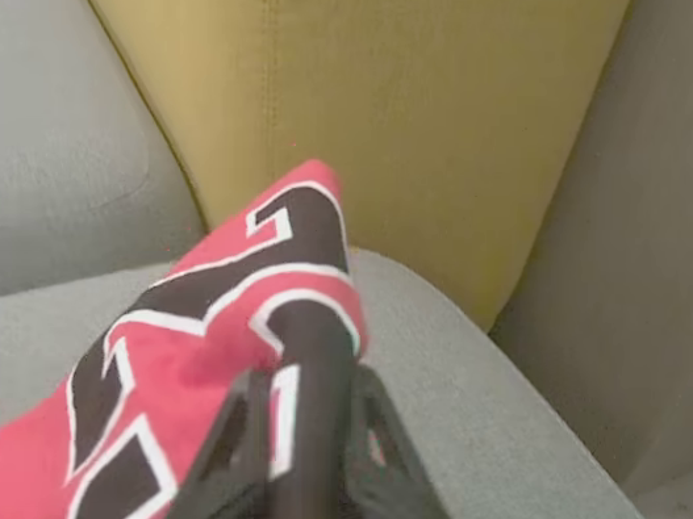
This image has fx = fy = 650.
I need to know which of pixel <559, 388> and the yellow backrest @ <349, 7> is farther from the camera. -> Pixel <559, 388>.
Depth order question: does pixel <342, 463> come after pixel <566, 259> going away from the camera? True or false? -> False.
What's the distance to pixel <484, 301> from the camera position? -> 25.2 inches.
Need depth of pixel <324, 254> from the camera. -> 4.5 inches.
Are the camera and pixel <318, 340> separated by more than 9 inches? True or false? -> False.
